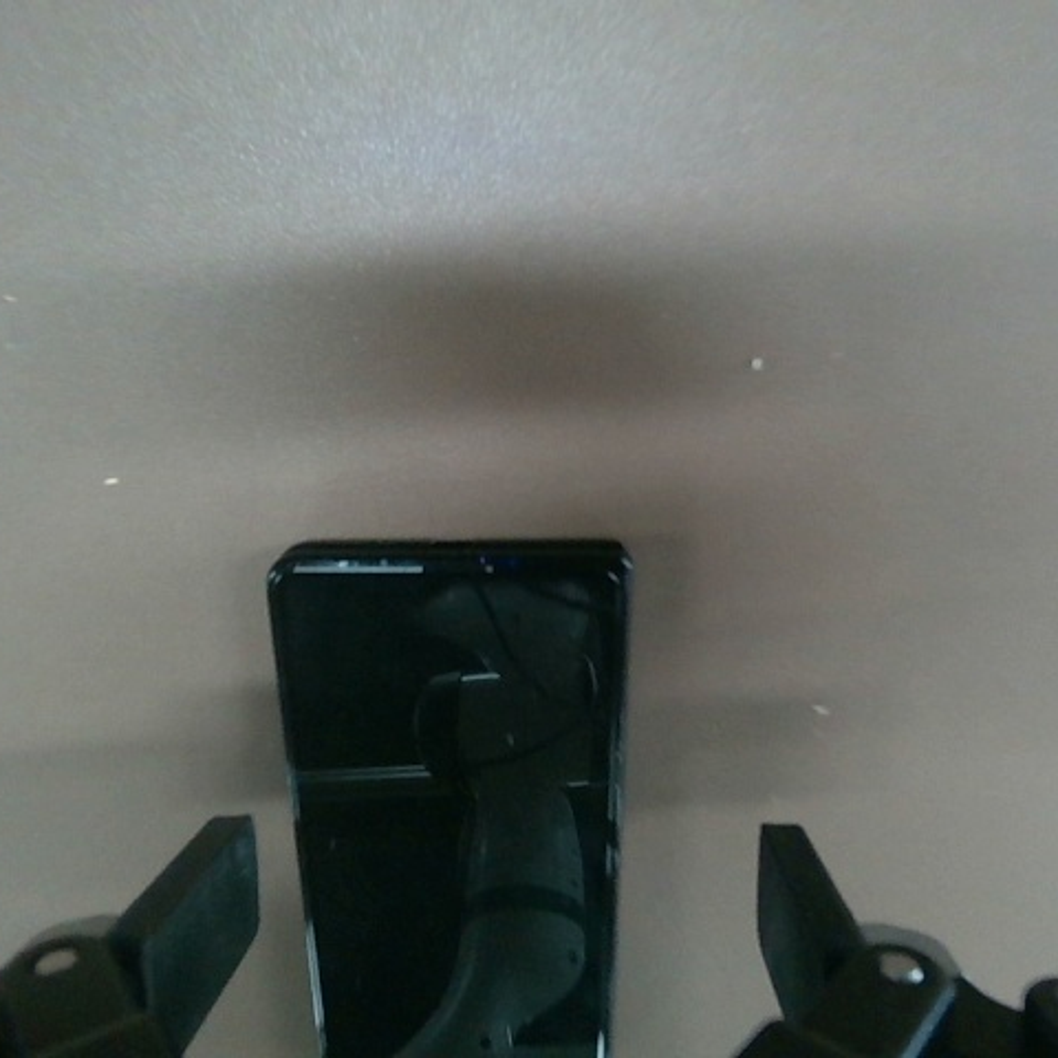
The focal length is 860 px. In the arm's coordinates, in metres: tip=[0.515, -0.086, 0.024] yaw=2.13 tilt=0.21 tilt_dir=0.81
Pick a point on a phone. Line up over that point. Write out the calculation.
Phone: at (452, 772)
Spot straight below the gripper: (515, 790)
Offset right in the image ~ -0.012 m
Offset up in the image ~ 0.005 m
Image right, in the arm's axes = (cos(yaw), sin(yaw)) = (cos(2.13), sin(2.13)) = (-0.531, 0.848)
Image up, in the arm's axes = (-sin(yaw), cos(yaw)) = (-0.848, -0.531)
Move = offset right * image right + offset up * image up = -0.012 * (-0.531, 0.848) + 0.005 * (-0.848, -0.531) = (0.002, -0.013) m
New position = tip + move = (0.515, -0.086) + (0.002, -0.013) = (0.517, -0.099) m
Length of the move = sqrt(0.002**2 + (-0.013)**2) = 0.013 m
Lined up already (within 0.02 m)? 0.013 < 0.02, so yes
